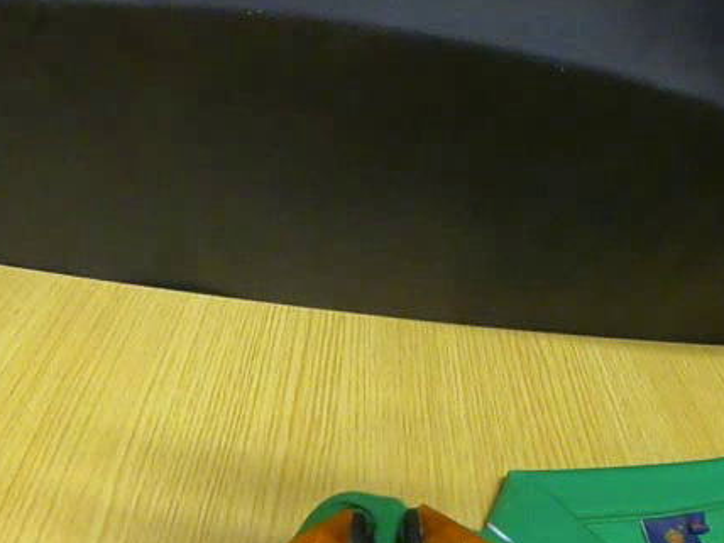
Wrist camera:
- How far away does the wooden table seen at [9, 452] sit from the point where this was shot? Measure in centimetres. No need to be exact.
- About 20 centimeters from the camera.
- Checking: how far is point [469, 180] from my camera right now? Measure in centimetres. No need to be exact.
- Roughly 23 centimeters from the viewpoint.
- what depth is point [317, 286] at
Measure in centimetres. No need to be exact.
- The depth is 28 centimeters.
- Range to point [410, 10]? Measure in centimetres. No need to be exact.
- Roughly 18 centimeters from the viewpoint.
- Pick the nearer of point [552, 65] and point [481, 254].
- That's point [552, 65].
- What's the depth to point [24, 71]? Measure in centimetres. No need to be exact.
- I'd estimate 20 centimeters.
